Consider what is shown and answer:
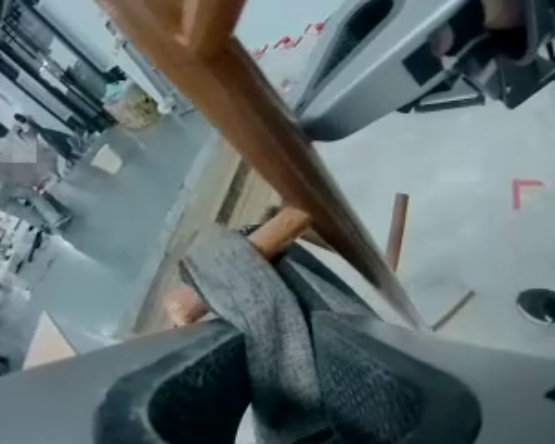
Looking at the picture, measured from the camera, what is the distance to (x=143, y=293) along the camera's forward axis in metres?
1.600

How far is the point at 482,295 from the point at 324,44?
128.0 cm

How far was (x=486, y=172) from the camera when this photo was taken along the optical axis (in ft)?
3.919

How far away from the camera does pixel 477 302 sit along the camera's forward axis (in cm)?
101.1

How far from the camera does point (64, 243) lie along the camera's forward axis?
2.618 metres

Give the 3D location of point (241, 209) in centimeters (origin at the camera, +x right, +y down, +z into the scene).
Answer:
(-22.3, -7.8, 171.6)

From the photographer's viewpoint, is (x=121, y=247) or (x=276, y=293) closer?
(x=276, y=293)

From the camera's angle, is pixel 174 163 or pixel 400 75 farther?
pixel 174 163

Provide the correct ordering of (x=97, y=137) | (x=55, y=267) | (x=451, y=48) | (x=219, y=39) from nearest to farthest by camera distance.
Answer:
(x=219, y=39), (x=451, y=48), (x=55, y=267), (x=97, y=137)

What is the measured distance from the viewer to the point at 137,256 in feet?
5.647

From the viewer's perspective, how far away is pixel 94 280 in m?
1.912

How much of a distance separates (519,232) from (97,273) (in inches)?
104.79

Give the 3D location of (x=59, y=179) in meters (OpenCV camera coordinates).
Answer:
(-3.837, -0.631, 4.060)

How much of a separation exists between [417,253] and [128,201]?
2135 mm

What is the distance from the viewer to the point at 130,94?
243.2cm

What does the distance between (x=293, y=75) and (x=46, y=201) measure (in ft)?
11.298

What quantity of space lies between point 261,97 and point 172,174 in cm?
202.0

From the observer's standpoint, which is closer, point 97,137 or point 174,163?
point 174,163

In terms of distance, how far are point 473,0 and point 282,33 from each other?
194.8 cm

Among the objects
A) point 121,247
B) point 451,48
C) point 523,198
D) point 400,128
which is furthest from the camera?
point 121,247

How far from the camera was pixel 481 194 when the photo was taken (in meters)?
1.178

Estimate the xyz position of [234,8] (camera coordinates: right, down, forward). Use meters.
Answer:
(-0.012, -0.059, 0.062)

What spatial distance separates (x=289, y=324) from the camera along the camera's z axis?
4.15 inches
